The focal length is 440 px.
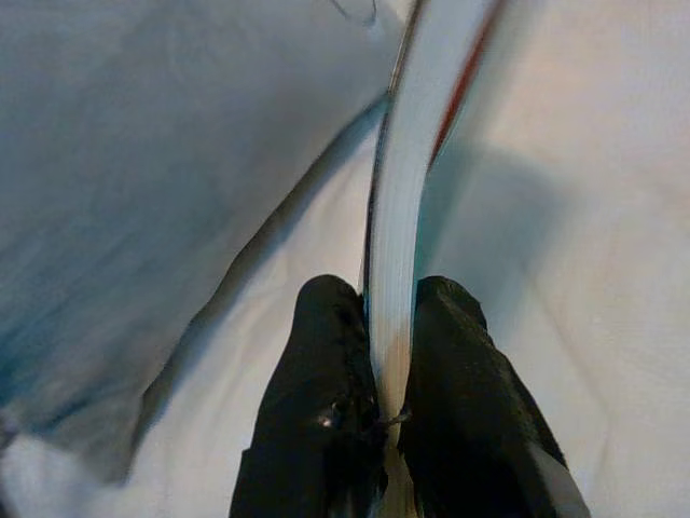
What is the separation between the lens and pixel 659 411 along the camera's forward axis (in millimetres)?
187

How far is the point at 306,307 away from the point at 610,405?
0.587 ft

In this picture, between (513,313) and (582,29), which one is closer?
(513,313)

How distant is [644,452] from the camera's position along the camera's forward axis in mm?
180

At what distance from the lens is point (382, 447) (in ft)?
0.224

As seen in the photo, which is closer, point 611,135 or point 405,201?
point 405,201

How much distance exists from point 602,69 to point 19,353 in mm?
404

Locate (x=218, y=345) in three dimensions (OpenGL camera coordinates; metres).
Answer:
(-0.080, -0.057, -0.278)

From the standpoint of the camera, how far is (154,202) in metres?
0.211

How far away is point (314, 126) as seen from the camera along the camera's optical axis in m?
0.285

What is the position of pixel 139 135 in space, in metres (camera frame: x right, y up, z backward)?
(-0.097, 0.057, -0.207)

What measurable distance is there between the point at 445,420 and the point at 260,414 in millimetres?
27

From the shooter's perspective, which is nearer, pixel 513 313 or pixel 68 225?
pixel 68 225

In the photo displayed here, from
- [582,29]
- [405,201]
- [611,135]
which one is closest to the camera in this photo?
[405,201]

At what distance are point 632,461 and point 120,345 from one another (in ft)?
0.759

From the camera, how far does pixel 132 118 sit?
0.675 ft

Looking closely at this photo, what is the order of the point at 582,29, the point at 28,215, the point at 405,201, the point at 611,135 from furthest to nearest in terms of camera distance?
the point at 582,29 > the point at 611,135 > the point at 28,215 > the point at 405,201

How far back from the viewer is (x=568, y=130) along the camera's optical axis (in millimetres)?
300

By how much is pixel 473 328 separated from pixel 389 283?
0.015 metres

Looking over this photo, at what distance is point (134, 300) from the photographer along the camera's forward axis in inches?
8.31

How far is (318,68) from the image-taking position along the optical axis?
28.1 cm

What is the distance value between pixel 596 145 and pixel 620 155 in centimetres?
1.7

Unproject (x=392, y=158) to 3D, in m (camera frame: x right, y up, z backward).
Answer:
(0.007, 0.014, -0.065)
